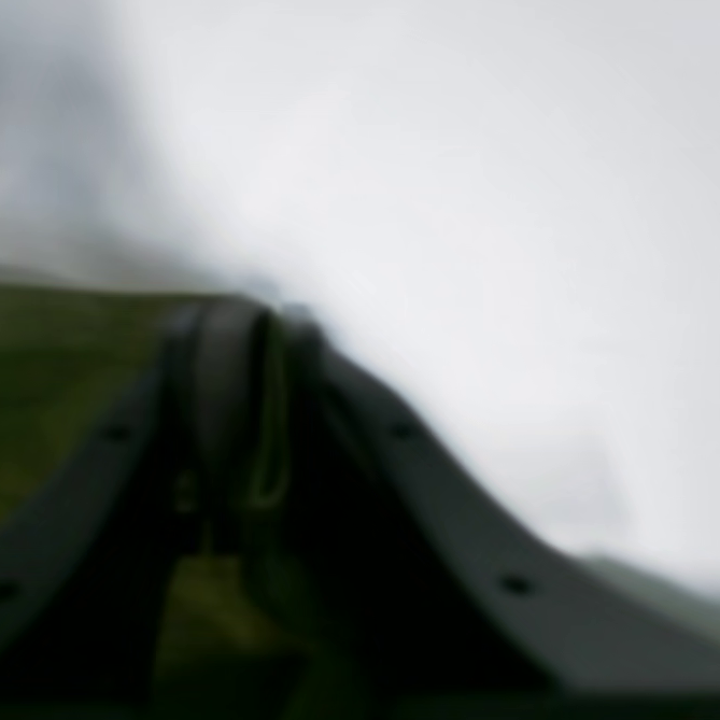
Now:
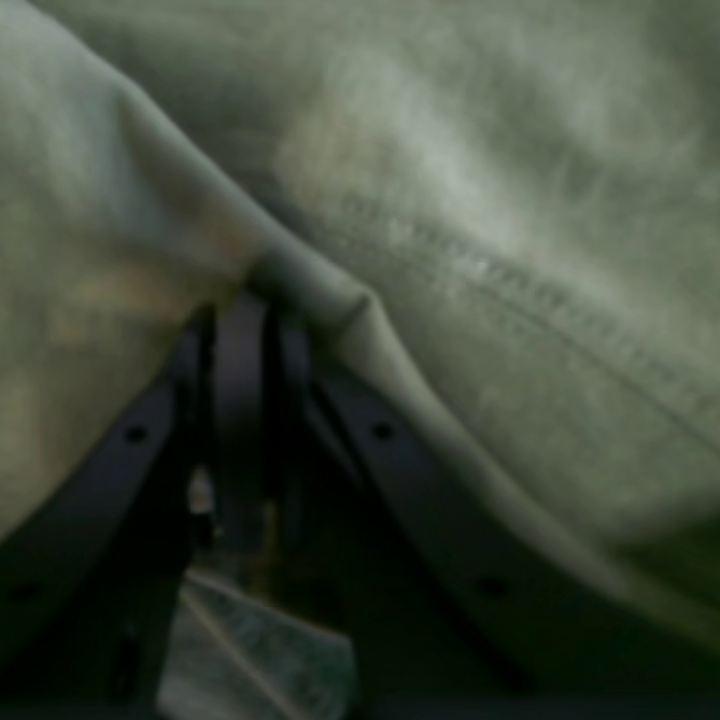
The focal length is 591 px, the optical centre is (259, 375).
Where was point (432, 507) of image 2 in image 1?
on the gripper
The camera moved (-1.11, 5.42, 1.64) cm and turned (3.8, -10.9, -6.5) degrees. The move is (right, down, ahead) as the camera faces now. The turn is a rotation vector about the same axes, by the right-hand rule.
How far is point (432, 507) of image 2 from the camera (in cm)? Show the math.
Match in image 1: it moves with the camera, so can't triangulate
Depth ≈ 6.7 cm
